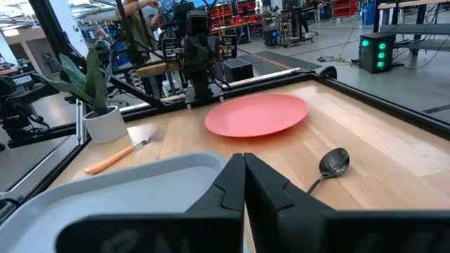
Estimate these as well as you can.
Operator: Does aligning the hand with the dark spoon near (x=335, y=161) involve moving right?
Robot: Yes.
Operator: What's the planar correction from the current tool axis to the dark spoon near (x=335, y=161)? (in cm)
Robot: Right 15.6 cm / down 11.7 cm.
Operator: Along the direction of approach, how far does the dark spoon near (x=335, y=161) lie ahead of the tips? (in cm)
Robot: Approx. 20.8 cm.
